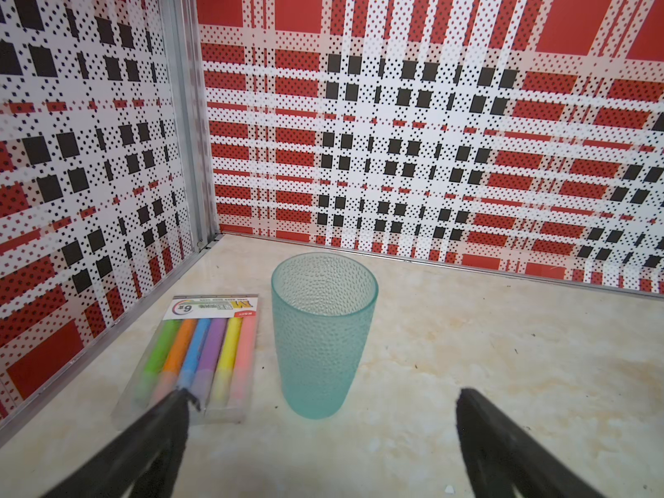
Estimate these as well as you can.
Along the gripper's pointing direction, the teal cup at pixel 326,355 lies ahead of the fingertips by 8 cm.
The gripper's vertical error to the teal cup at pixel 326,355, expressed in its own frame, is 6 cm down.
